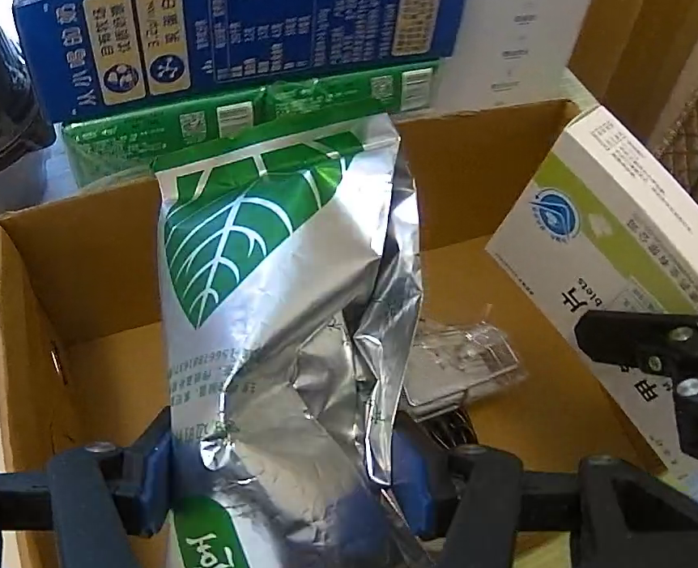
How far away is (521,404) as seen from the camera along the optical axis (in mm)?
348

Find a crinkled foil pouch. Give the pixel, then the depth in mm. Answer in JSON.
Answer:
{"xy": [293, 294], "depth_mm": 133}

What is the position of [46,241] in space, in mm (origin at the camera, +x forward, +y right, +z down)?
(246, -134, -19)

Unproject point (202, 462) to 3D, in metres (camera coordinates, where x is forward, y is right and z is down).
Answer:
(0.117, -0.029, 0.036)

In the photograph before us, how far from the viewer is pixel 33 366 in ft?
0.732

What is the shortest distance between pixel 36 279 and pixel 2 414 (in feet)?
0.288

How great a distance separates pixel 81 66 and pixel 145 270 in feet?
0.370

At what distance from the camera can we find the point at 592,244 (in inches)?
7.18

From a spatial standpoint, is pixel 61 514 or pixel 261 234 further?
pixel 261 234

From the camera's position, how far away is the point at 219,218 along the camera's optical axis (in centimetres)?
13.9

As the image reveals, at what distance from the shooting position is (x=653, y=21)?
0.688 meters

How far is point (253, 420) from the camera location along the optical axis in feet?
0.398

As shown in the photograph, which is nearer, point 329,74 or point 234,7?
point 234,7

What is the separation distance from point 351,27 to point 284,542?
0.982ft

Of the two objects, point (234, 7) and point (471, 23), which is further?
point (471, 23)

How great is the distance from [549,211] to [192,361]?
0.406 feet

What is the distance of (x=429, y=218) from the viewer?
36.7cm

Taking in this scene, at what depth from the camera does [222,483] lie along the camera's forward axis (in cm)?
11.4
